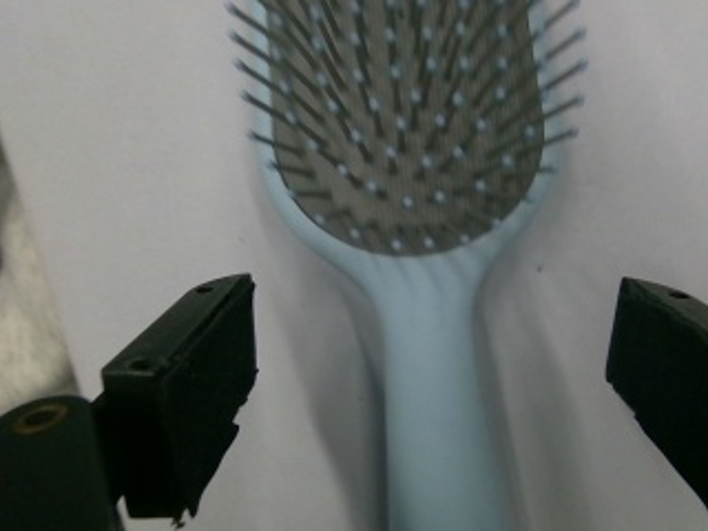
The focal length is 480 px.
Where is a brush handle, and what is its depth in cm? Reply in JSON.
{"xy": [445, 470], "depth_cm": 8.3}
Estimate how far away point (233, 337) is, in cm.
8.3
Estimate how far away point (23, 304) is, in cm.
18.9
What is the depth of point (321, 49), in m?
0.098
